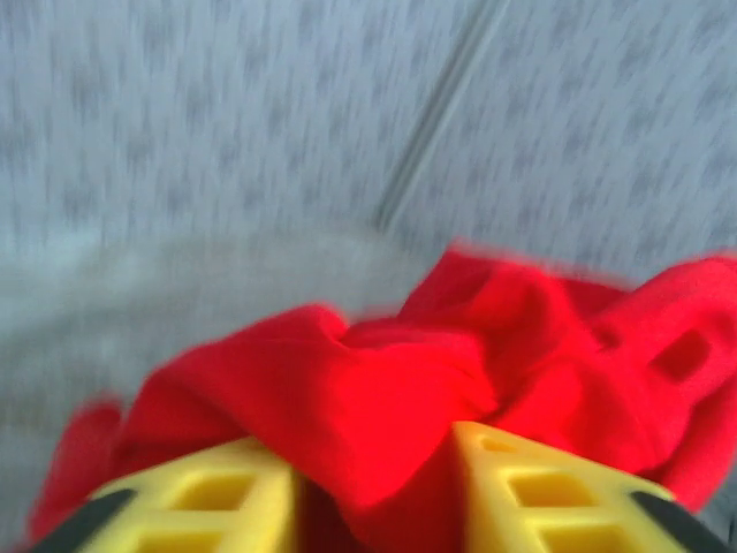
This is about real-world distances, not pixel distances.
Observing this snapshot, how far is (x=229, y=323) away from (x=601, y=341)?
445 mm

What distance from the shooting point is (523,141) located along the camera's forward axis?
73.2 centimetres

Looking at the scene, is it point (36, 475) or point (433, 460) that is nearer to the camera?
point (433, 460)

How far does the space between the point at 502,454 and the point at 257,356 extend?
4.6 centimetres

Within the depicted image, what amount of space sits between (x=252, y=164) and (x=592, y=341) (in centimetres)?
59.0

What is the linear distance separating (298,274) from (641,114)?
1.713ft

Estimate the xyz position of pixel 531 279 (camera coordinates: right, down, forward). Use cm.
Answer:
(3.9, 0.1, 11.2)

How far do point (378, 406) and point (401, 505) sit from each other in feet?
0.054

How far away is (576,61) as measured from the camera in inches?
25.98

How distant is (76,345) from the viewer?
400mm

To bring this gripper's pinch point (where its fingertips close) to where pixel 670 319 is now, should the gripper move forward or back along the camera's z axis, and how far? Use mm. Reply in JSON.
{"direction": "forward", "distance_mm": 19}

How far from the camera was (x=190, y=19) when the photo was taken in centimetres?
45.3

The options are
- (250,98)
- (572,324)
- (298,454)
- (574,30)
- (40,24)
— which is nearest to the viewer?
(298,454)

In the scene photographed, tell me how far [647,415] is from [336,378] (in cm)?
7.3

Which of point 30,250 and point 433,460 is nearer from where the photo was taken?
point 433,460

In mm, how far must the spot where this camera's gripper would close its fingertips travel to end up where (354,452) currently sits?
24

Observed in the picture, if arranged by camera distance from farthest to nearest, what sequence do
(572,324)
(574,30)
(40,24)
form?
(574,30), (40,24), (572,324)

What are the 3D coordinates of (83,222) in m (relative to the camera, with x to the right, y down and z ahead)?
(-0.334, -0.062, 0.515)

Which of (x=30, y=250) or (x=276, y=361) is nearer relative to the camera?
(x=276, y=361)

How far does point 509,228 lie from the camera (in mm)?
771

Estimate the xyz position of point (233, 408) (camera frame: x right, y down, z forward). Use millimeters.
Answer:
(-24, 23, 78)

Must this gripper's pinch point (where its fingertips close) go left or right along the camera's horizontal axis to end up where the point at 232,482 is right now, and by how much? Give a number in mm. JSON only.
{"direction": "left", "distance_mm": 23}

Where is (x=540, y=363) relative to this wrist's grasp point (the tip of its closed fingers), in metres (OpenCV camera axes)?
(0.036, -0.016, 0.007)

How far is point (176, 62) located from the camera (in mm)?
471

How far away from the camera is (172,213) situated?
588 mm

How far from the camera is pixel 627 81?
62.2 cm

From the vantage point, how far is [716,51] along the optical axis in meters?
0.555
